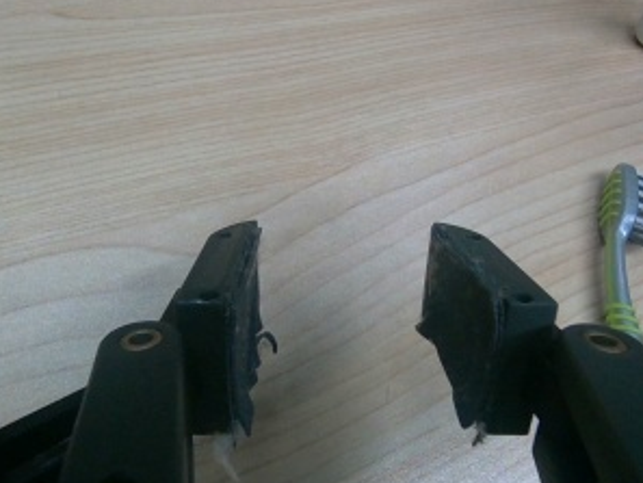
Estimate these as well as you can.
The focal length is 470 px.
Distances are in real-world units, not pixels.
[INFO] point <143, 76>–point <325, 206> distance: 7.9 cm
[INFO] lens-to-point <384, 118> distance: 17.1 cm
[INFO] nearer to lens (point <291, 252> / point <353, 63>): point <291, 252>
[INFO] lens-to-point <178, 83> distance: 16.3 cm
